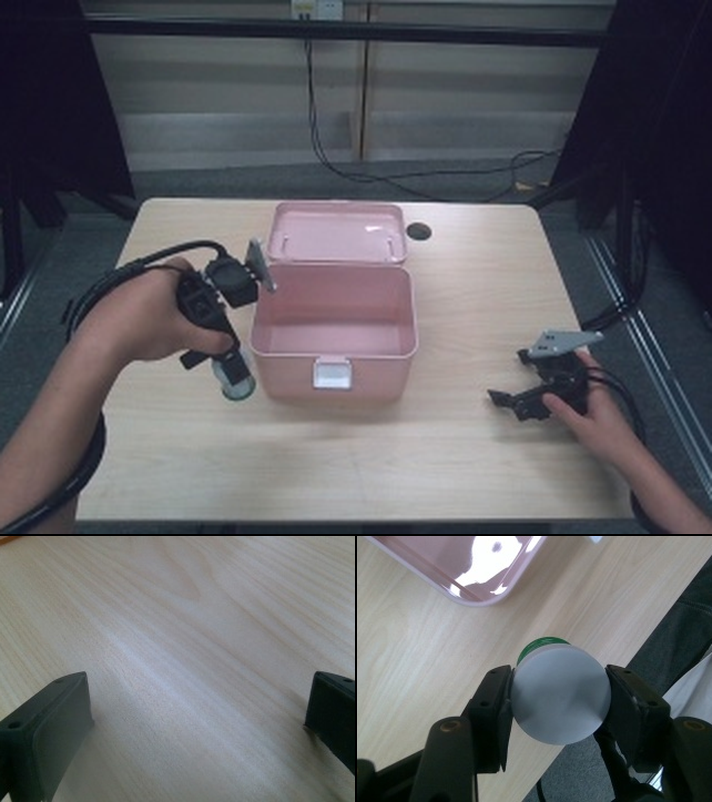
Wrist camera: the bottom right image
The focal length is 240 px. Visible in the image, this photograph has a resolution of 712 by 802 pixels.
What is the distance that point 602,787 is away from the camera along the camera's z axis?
1080 millimetres

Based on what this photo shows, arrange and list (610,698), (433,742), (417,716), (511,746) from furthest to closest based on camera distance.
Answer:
(511,746) > (417,716) > (610,698) > (433,742)

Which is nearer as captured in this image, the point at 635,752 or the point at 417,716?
the point at 635,752

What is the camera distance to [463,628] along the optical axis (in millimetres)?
264

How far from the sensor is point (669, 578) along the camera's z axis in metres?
0.278

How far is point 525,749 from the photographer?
0.308 metres

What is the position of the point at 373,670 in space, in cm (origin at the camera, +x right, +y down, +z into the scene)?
(-17.5, 0.2, 26.3)

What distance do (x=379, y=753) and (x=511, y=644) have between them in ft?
0.673

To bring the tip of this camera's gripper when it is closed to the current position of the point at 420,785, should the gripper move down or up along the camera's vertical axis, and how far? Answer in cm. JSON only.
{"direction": "down", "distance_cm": 1.6}

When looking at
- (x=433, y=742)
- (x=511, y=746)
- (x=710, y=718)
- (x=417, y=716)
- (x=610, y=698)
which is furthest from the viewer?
(x=710, y=718)

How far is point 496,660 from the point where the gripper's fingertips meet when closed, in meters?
0.173

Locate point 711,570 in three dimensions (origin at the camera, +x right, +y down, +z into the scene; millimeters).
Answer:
(262, -145, 352)

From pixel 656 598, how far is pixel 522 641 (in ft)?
0.540

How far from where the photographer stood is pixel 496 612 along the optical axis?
0.867 feet

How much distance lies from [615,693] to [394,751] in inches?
11.56

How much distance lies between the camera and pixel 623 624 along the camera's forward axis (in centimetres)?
28.4

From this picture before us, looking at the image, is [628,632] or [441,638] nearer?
[441,638]

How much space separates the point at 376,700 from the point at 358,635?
2.91 inches

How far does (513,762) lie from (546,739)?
0.236 m

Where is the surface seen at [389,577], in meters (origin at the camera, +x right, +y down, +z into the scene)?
(-0.147, -0.093, 0.243)

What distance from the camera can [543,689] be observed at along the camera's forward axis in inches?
3.66

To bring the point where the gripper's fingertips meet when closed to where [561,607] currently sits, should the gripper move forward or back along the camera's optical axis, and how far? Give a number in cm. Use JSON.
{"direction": "forward", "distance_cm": 15.7}

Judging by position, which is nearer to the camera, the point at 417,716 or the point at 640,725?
the point at 640,725

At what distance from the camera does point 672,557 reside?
27.3cm

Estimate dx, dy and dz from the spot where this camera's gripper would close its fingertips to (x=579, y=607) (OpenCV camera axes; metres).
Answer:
(0.041, -0.077, 0.160)

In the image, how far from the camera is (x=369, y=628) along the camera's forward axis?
25.2 centimetres
